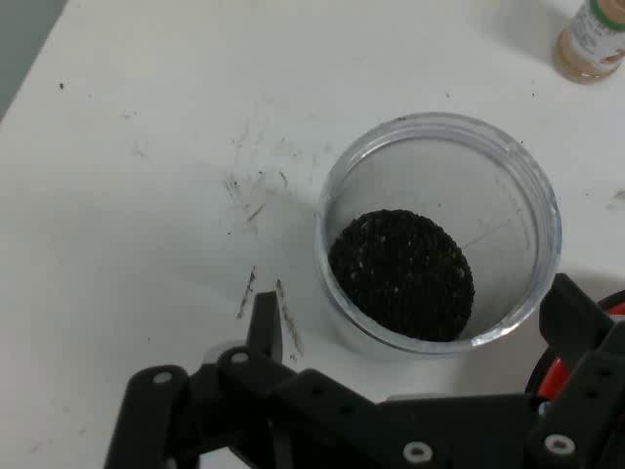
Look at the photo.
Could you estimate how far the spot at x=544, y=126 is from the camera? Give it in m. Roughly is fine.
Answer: ~0.34 m.
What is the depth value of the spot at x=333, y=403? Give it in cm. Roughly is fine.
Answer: ~11 cm.
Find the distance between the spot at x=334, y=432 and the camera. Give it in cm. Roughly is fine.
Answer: ~10 cm.
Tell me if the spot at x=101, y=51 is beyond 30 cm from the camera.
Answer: Yes.
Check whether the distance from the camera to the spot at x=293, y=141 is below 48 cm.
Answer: Yes.
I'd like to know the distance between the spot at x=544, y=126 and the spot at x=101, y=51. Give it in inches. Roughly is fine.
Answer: ~10 in.
